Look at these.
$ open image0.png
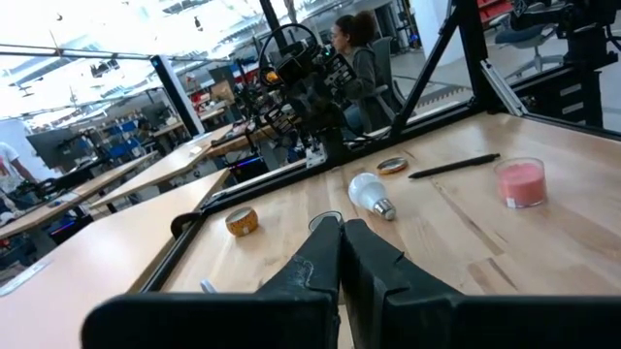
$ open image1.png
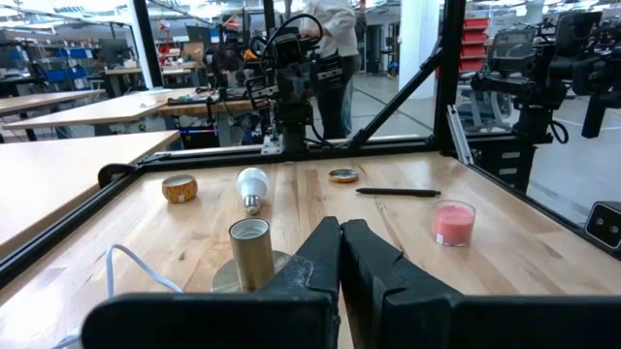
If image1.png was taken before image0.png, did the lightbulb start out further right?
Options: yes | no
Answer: no
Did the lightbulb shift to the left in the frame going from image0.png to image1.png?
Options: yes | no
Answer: yes
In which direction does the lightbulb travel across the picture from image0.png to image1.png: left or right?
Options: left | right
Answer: left
